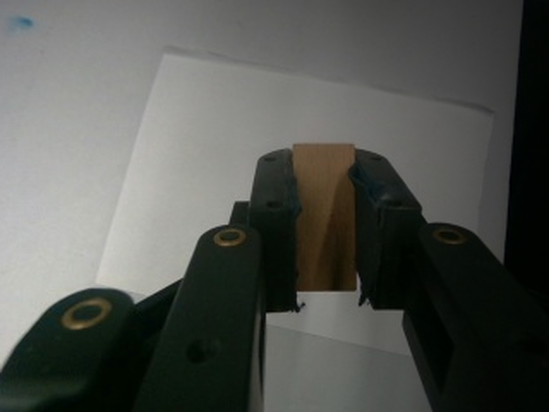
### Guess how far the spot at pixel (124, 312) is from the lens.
6.2 centimeters.

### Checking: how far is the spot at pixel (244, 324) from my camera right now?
5.6 centimeters.

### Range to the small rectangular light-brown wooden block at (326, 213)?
10.1 centimeters.

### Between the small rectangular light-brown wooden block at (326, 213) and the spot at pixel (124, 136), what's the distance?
10.7 centimeters.

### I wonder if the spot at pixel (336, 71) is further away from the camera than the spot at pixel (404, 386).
Yep.

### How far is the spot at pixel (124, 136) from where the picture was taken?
16.6 centimeters.

